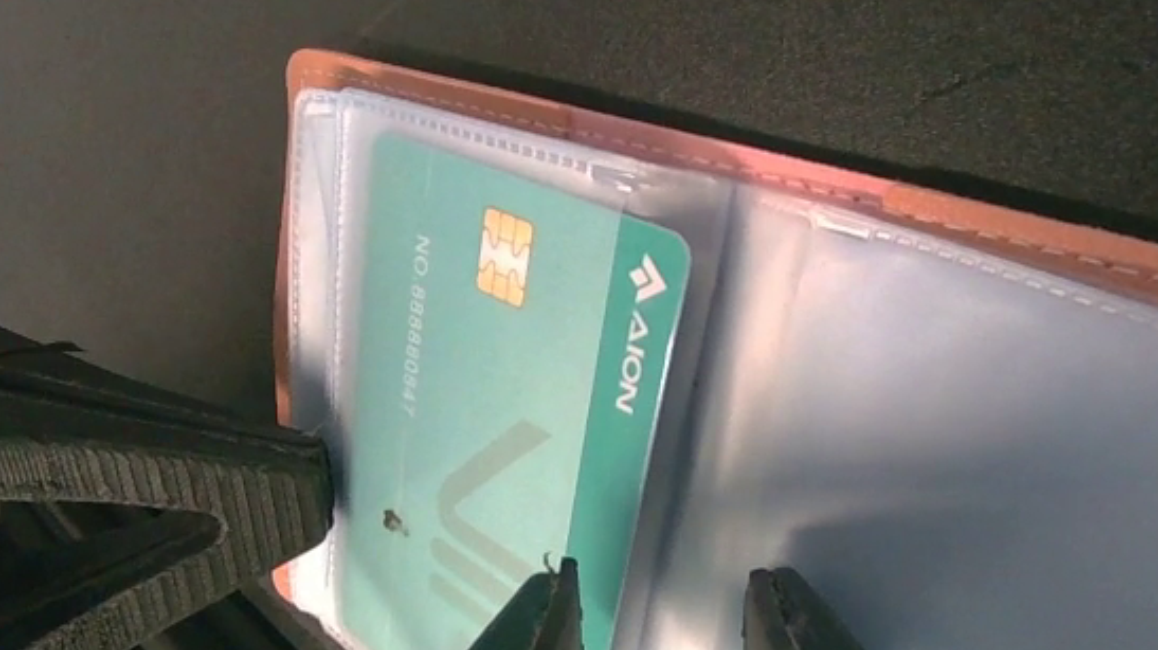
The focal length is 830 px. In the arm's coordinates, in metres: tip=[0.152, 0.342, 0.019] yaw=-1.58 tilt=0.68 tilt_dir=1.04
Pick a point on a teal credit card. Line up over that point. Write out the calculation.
Teal credit card: at (517, 301)
Where the gripper would land: (691, 595)
Error right in the picture: about -0.020 m
Error up in the picture: about 0.036 m
Picture right, in the arm's axes = (cos(yaw), sin(yaw)) = (cos(-1.58), sin(-1.58)) = (-0.009, -1.000)
Picture up, in the arm's axes = (-sin(yaw), cos(yaw)) = (1.000, -0.009)
Move = error right * picture right + error up * picture up = -0.020 * (-0.009, -1.000) + 0.036 * (1.000, -0.009) = (0.036, 0.020) m
Target = tip + move = (0.152, 0.342) + (0.036, 0.020) = (0.188, 0.362) m
Distance to move = sqrt(0.036^2 + 0.020^2) = 0.041 m
Lined up already (within 0.02 m)? 0.041 >= 0.02, so no
